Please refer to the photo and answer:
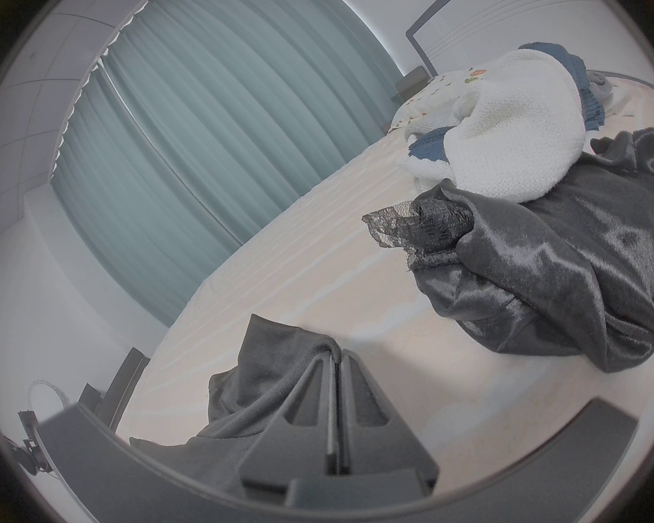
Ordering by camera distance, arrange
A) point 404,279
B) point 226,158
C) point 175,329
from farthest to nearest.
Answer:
point 226,158
point 175,329
point 404,279

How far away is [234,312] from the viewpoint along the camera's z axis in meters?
0.338

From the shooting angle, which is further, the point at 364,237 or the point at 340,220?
the point at 340,220

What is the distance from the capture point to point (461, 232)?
8.0cm

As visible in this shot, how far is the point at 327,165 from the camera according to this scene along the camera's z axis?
3.892 ft

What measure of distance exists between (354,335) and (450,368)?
0.072m

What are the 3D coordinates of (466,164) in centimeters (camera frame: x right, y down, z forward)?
(8.0, -5.5, 8.3)

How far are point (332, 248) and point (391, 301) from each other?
0.143m

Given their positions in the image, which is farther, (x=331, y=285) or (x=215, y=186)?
(x=215, y=186)

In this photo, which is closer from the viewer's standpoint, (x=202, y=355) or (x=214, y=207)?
(x=202, y=355)

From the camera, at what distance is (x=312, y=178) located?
1.216 metres

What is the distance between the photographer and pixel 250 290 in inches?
14.55

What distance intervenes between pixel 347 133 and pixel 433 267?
132.6cm

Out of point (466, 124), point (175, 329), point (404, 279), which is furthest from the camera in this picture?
point (175, 329)

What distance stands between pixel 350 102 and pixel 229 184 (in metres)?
1.010

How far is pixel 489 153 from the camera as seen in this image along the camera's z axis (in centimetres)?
7.5

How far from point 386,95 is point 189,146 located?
143.6 centimetres

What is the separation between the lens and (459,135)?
0.093 meters

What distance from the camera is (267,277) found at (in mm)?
361

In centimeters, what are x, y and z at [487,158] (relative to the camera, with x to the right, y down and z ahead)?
(9.0, -5.7, 7.6)

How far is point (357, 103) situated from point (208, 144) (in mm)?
1053

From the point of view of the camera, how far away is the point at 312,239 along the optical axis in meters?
0.349

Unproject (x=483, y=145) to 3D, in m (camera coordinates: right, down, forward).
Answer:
(0.093, -0.068, 0.079)
